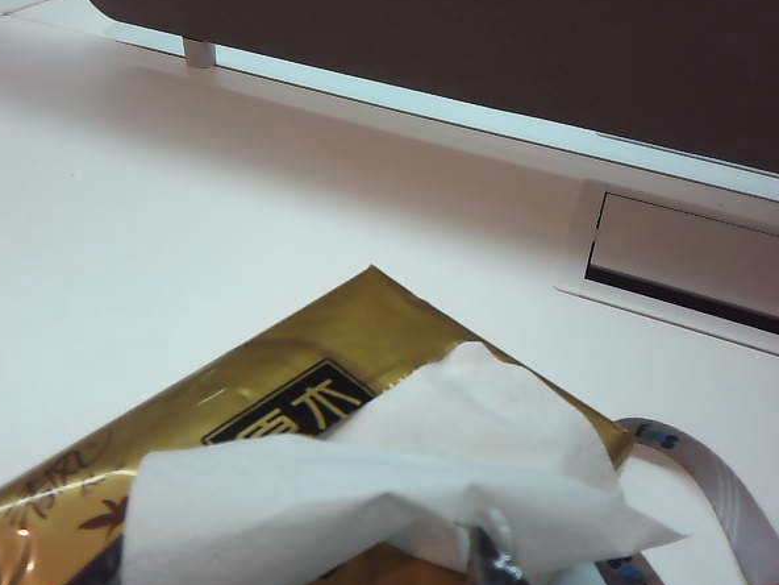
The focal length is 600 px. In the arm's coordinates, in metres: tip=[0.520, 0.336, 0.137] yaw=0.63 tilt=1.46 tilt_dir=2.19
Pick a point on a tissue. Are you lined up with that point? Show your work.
Tissue: at (371, 497)
Spot straight below the gripper: (309, 548)
Error right in the picture ≈ 0.010 m
Error up in the picture ≈ 0.011 m
Picture right, in the arm's axes = (cos(yaw), sin(yaw)) = (cos(0.63), sin(0.63)) = (0.808, 0.589)
Picture up, in the arm's axes = (-sin(yaw), cos(yaw)) = (-0.589, 0.808)
Move = error right × picture right + error up × picture up = 0.010 × (0.808, 0.589) + 0.011 × (-0.589, 0.808) = (0.002, 0.015) m
New position = tip + move = (0.520, 0.336) + (0.002, 0.015) = (0.522, 0.351) m
Length of the move = √(0.002² + 0.015²) = 0.015 m
Lined up (within 0.02 m)? 0.015 < 0.02, so yes
